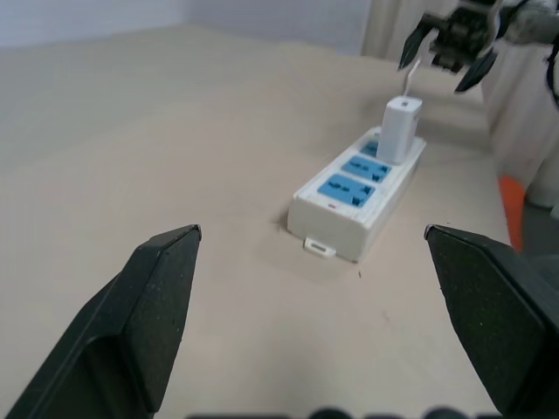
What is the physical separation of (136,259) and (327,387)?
11.8 centimetres

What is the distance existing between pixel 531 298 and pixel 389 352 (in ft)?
0.401

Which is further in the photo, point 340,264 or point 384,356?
point 340,264

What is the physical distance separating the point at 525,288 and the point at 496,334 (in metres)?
0.012

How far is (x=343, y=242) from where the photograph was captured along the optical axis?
227mm

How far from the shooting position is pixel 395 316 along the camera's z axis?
0.631 feet

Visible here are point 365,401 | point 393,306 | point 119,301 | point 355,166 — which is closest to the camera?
point 119,301

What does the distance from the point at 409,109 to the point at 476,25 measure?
146 millimetres

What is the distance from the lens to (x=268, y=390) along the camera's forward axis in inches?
5.93

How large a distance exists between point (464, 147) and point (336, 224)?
0.277 meters

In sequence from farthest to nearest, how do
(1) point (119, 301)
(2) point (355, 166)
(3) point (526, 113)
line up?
(3) point (526, 113), (2) point (355, 166), (1) point (119, 301)

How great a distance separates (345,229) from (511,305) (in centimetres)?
15.6

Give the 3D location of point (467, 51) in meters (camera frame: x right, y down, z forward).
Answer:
(0.186, -0.157, 0.338)

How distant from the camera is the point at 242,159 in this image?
331mm

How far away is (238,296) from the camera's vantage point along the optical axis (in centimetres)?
19.4

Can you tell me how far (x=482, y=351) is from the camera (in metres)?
0.074

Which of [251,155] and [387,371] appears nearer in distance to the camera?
[387,371]

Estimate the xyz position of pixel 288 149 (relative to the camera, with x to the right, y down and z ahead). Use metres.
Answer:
(0.009, -0.063, 0.357)

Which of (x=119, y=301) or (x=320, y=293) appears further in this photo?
(x=320, y=293)

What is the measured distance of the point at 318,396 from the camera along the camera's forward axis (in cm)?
15.0

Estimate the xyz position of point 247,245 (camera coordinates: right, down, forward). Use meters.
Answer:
(-0.021, 0.024, 0.230)

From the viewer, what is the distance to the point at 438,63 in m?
0.358

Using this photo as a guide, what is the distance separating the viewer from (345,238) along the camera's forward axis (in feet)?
0.738
